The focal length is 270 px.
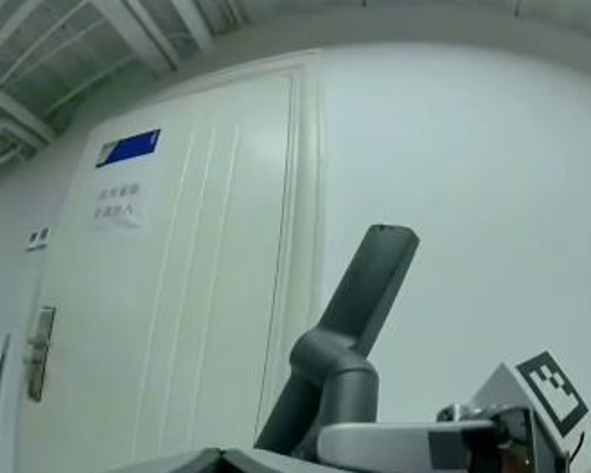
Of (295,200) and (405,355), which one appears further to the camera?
(295,200)

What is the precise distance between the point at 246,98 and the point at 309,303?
0.759 m

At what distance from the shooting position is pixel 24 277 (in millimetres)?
865

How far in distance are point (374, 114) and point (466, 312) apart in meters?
0.594

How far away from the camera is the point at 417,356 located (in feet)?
1.707

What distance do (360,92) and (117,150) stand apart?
0.895 m

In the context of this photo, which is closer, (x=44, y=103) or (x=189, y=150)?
(x=189, y=150)

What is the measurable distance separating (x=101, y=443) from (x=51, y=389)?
28.9 cm

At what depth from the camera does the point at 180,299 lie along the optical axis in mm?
636

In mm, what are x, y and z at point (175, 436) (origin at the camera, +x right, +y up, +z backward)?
(-265, -456, -467)

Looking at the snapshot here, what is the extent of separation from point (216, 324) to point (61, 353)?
0.563 m

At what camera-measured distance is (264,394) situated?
1.665 feet

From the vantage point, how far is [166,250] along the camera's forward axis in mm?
710

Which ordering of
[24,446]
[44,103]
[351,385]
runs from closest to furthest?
[351,385]
[24,446]
[44,103]

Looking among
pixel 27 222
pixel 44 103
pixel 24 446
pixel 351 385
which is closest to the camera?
pixel 351 385

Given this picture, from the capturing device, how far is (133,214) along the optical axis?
31.20 inches

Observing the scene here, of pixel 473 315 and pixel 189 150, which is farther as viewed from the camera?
pixel 189 150

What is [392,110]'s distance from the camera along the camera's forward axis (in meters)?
0.841

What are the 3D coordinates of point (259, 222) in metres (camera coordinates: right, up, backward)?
(-0.090, 0.038, -0.713)

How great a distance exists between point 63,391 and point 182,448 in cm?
46.3

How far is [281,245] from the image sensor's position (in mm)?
673

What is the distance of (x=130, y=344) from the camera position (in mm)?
589

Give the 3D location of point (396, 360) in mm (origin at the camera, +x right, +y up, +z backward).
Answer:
(217, -239, -521)
